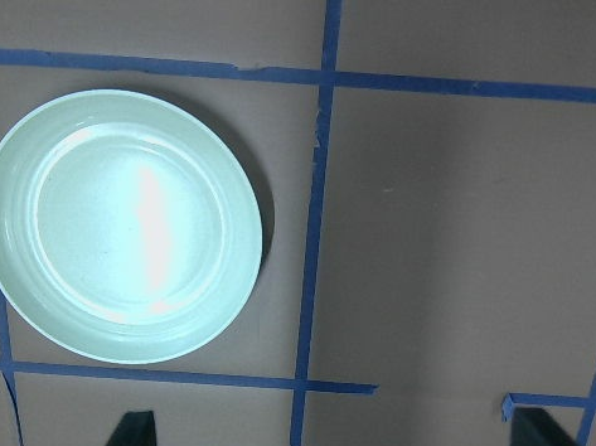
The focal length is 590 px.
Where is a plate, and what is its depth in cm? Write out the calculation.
Location: (121, 238)
Endpoints: (17, 123), (223, 329)
Size in pixels = √((223 - 17)² + (329 - 123)²) = 291 px
True size ≈ 19.5 cm
Distance from the camera = focal length × true size / size in pixels = 590 × 19.5 / 291 = 39.5 cm
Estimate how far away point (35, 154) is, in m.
0.40
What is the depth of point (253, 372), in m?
0.47
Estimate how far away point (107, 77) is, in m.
0.40
